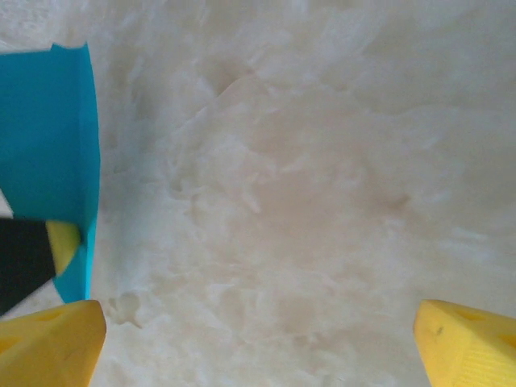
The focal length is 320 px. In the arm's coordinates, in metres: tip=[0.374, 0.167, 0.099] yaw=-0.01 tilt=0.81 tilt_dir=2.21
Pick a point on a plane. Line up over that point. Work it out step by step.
Plane: pixel (44, 129)
Spot straight below the gripper: (347, 287)
Error right in the picture ≈ -0.179 m
Error up in the picture ≈ 0.100 m
Picture right, in the arm's axes = (cos(yaw), sin(yaw)) = (cos(-0.01), sin(-0.01)) = (1.000, -0.010)
Picture up, in the arm's axes = (-sin(yaw), cos(yaw)) = (0.010, 1.000)
Move = error right × picture right + error up × picture up = -0.179 × (1.000, -0.010) + 0.100 × (0.010, 1.000) = (-0.178, 0.102) m
Goal = tip + move = (0.374, 0.167) + (-0.178, 0.102) = (0.196, 0.269) m
Distance to move = √((-0.178)² + 0.102²) = 0.205 m
Lined up to begin with (within 0.02 m)? 0.205 ≥ 0.02, so no
